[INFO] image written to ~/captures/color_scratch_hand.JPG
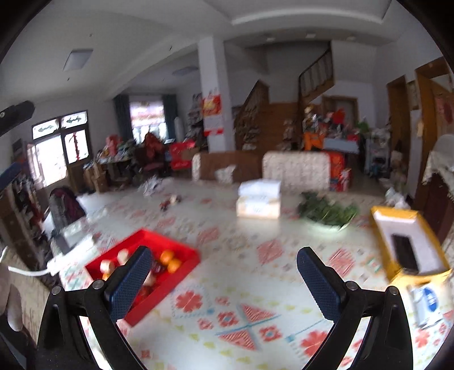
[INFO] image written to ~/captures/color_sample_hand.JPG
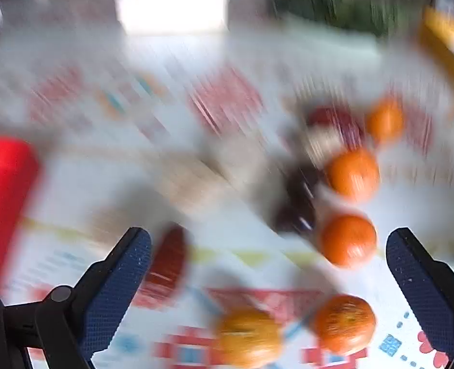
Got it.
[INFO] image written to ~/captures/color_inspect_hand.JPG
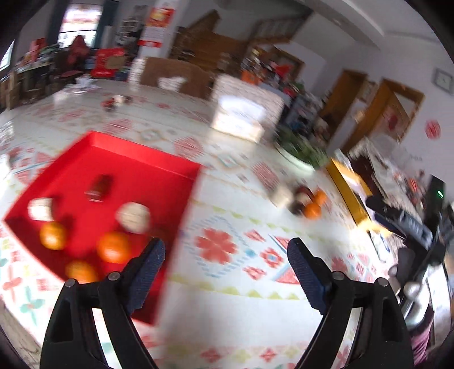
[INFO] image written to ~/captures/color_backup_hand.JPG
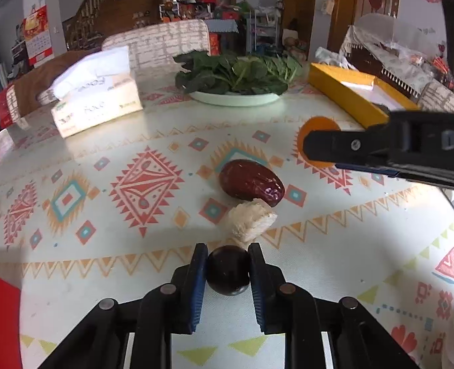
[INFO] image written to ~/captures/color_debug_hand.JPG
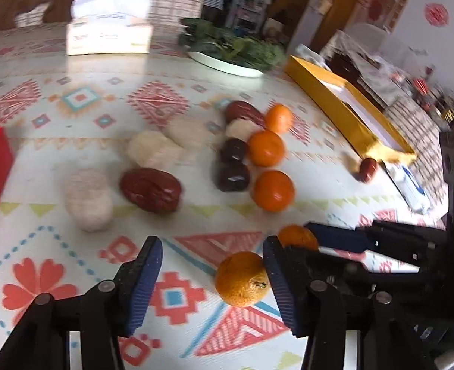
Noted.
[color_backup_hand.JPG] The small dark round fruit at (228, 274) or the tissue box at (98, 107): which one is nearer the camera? the small dark round fruit
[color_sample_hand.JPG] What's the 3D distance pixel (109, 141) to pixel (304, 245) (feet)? 0.6 feet
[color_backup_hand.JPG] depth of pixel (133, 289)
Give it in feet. 0.4 feet
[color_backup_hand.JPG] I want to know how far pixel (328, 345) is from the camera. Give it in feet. 0.3 feet
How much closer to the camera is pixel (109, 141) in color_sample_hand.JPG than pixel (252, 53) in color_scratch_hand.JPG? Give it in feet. 10.2 feet
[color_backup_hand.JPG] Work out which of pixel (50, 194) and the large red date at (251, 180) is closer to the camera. the large red date at (251, 180)
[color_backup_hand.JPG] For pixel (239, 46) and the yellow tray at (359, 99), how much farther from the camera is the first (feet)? 9.6 feet
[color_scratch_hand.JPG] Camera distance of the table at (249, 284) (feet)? 1.0 feet
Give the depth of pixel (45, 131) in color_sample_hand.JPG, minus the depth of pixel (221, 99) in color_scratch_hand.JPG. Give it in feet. -7.4 feet
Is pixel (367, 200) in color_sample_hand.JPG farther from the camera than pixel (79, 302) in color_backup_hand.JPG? yep
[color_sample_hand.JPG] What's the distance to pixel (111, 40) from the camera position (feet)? 1.1 feet
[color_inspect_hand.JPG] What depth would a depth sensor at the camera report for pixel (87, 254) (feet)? 0.5 feet
